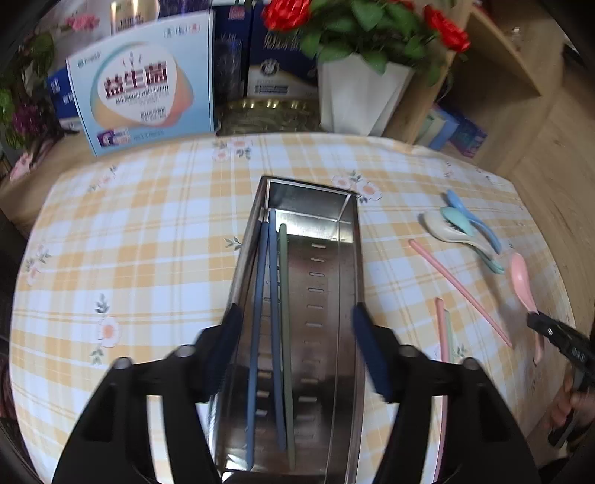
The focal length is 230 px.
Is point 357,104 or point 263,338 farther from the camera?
point 357,104

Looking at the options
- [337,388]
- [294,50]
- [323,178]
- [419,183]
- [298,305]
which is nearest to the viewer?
[337,388]

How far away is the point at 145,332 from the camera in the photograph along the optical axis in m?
0.156

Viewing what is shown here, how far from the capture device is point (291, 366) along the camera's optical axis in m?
0.165

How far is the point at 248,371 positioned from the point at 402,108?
18.56 inches

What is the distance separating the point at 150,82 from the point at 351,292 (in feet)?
1.397

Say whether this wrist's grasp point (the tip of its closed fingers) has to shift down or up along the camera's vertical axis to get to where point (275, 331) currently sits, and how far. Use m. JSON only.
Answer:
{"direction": "down", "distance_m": 0.034}

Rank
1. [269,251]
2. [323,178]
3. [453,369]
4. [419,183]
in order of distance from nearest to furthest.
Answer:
[453,369], [269,251], [323,178], [419,183]

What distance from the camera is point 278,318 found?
186mm

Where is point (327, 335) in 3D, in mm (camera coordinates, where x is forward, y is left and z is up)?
(183, -26, -74)

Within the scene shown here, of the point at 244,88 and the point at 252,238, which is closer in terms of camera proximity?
the point at 252,238

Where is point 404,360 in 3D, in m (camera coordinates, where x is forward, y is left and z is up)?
(0.071, -0.040, -0.042)

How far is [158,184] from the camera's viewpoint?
0.814 ft

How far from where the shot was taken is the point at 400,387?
61 mm

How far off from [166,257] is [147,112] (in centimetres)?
29.8

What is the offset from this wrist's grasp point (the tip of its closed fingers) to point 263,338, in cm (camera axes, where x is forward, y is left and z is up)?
(4.4, 2.6, -3.9)

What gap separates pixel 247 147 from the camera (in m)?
0.310

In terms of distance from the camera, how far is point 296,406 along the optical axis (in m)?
0.147

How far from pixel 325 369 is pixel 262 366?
0.051 m

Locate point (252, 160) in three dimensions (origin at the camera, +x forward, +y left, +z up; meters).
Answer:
(0.295, 0.060, 0.120)

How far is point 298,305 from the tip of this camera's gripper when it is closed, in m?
0.066

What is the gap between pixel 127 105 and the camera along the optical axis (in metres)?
0.259

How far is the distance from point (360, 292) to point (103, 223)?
11.47 inches

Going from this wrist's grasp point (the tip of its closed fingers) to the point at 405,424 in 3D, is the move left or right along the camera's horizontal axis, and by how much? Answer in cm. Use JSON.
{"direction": "right", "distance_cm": 3.0}

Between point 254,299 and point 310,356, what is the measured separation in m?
0.068

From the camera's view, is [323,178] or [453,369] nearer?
[453,369]

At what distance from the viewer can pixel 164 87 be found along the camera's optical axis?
0.866 feet
